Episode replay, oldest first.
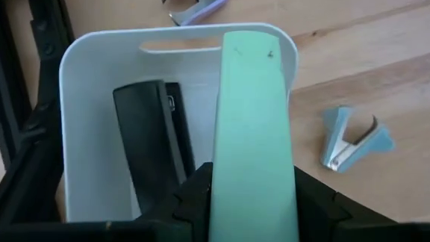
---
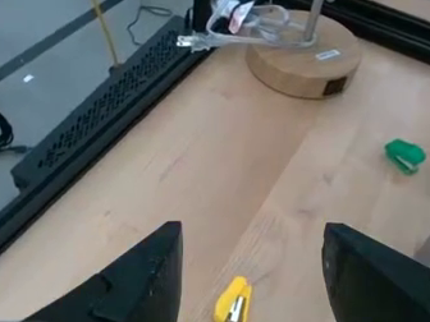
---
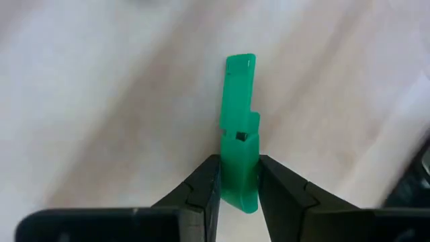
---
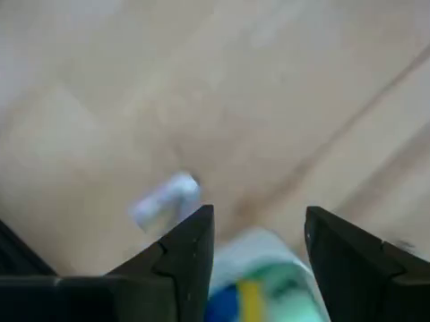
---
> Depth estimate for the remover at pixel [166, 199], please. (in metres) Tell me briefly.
That's 0.247 metres.
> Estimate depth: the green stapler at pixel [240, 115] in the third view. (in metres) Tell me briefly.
About 0.094 metres.
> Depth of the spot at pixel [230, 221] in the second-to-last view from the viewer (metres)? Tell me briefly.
About 0.119 metres.
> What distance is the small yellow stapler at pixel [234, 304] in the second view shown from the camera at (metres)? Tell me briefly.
It's about 0.316 metres away.
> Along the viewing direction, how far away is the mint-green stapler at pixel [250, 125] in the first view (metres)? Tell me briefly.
It's 0.087 metres away.
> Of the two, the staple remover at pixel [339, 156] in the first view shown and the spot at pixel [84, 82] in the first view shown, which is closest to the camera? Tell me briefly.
The spot at pixel [84, 82] in the first view shown is nearer.
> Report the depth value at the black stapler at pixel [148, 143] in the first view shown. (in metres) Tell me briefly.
Roughly 0.164 metres.
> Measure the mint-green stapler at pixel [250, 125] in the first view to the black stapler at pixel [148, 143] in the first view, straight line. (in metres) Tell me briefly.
Around 0.097 metres, point to point.
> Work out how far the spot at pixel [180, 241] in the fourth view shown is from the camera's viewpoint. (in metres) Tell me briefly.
That's 0.076 metres.
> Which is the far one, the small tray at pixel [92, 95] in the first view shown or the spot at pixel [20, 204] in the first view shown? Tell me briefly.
The small tray at pixel [92, 95] in the first view shown is farther.
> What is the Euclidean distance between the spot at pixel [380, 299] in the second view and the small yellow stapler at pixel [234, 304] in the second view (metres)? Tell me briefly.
Looks like 0.255 metres.
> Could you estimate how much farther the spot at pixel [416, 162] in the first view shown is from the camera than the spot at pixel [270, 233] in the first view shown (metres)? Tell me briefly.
0.144 metres.
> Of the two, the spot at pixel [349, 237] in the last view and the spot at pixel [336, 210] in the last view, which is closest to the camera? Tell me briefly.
The spot at pixel [349, 237] in the last view is closer.
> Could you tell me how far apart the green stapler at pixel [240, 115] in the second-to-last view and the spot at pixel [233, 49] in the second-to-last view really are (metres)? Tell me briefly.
Straight line: 0.032 metres.
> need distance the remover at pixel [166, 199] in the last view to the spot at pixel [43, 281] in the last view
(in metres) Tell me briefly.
Around 0.211 metres.
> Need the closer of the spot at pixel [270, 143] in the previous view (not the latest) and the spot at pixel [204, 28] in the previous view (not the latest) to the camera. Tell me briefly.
the spot at pixel [204, 28] in the previous view (not the latest)
